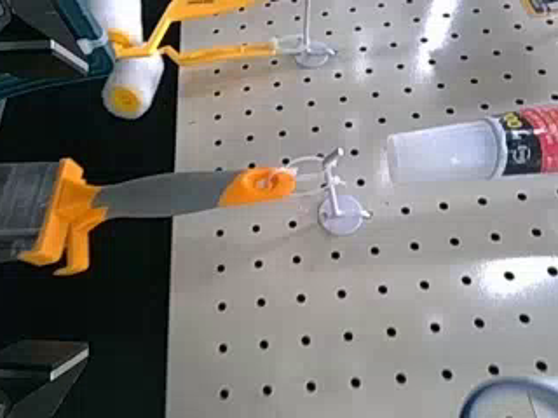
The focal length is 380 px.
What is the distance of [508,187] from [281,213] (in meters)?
0.177

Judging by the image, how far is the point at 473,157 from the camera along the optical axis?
20.5 centimetres

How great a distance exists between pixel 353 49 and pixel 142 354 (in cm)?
34.3

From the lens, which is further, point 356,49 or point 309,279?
point 356,49

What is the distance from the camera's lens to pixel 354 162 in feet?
1.053

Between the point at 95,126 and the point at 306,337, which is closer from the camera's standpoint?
the point at 306,337

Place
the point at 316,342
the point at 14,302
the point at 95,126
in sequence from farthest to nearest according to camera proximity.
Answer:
1. the point at 95,126
2. the point at 14,302
3. the point at 316,342

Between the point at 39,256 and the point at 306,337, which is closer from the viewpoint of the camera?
the point at 39,256

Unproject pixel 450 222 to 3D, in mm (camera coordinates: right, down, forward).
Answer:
(129, 10, 290)

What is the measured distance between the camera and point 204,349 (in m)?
0.265

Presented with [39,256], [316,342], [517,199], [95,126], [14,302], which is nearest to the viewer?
[39,256]

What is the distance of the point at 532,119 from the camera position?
20.5cm

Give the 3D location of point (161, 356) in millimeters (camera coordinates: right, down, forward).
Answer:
(-96, 120, 303)

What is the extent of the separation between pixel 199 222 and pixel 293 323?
0.111 meters

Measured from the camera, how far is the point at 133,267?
33.8 centimetres

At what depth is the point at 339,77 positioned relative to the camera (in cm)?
36.4

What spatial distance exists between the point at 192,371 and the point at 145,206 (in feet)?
0.402

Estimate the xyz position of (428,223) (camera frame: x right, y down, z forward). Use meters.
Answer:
(0.113, 0.011, 0.291)

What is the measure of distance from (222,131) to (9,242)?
0.190 meters

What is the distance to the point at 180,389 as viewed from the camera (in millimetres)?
256

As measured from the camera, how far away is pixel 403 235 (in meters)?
0.288

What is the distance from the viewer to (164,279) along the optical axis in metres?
0.330

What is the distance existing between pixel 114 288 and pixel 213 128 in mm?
171
